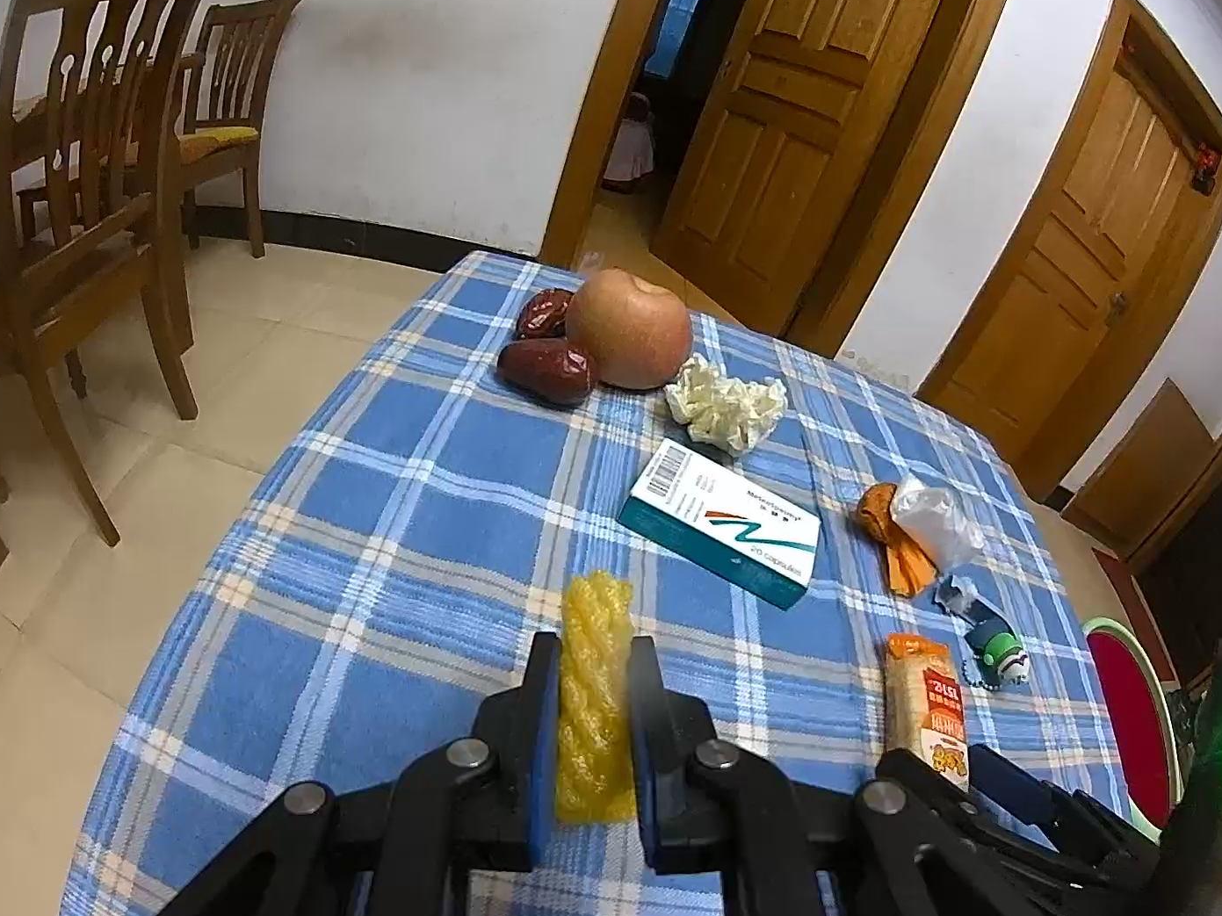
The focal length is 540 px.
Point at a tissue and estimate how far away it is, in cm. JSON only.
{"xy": [726, 412], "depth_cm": 27.0}
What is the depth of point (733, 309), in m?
1.935
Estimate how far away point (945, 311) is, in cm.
139.6
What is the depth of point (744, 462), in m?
0.303
